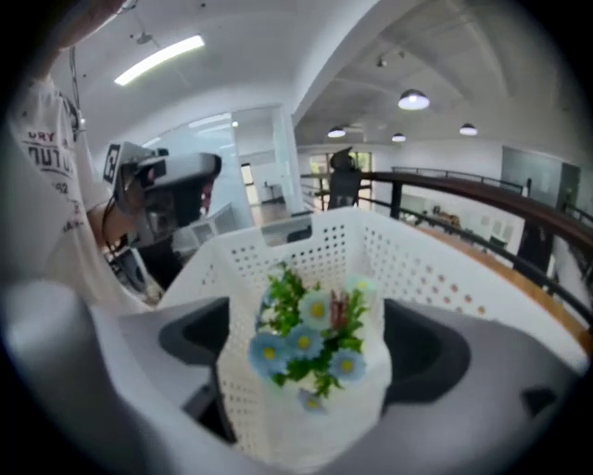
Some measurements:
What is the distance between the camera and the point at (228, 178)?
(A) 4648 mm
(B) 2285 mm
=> (B)
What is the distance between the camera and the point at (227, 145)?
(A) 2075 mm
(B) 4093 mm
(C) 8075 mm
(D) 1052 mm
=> (A)
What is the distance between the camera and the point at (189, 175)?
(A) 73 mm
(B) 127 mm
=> (B)
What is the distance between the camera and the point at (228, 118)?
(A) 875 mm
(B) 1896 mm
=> (B)
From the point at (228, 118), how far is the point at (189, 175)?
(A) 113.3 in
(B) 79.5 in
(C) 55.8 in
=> (A)
